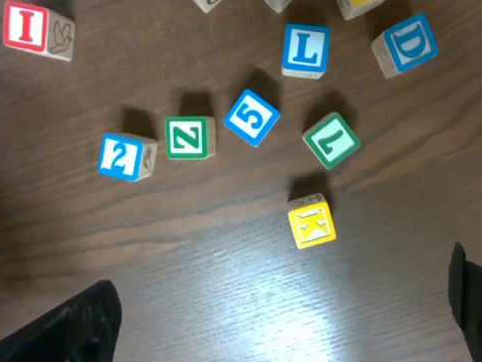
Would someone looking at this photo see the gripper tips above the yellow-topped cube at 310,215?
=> Nope
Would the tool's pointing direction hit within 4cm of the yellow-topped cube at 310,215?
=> Nope
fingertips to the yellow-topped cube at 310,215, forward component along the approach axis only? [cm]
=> 13.7cm
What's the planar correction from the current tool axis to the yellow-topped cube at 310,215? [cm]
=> Right 2.6cm / down 5.3cm
